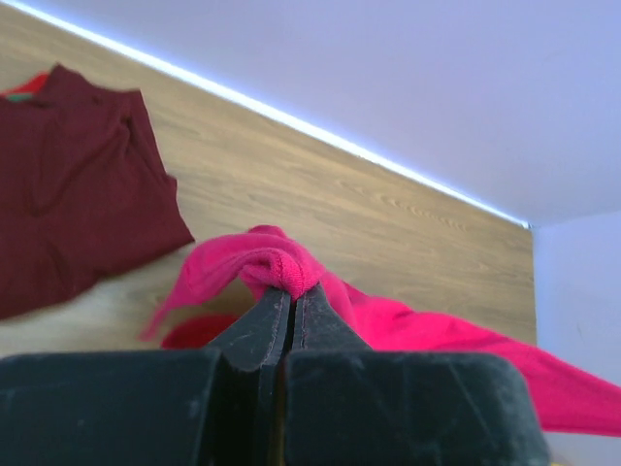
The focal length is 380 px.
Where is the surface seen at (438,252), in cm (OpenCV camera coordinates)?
(25.0, 2.9, 76.1)

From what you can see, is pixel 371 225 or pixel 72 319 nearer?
pixel 72 319

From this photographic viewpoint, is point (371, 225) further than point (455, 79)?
Yes

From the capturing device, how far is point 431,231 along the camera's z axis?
762 millimetres

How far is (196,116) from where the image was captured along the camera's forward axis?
0.550 m

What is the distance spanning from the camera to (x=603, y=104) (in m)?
0.520

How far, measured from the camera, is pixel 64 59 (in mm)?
472

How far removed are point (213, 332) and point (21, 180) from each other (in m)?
0.269

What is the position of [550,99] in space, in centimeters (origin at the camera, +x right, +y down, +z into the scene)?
(33.0, -19.3, 52.2)

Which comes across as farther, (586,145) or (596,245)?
(596,245)

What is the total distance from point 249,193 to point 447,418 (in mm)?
557

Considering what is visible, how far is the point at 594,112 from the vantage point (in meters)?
0.536

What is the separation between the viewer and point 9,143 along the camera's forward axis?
1.148 ft

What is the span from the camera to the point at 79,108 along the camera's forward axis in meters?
0.406

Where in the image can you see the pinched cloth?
(277,267)

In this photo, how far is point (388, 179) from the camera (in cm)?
72.7

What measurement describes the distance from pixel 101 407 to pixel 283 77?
56.8 cm

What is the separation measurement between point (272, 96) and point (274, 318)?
0.554 m
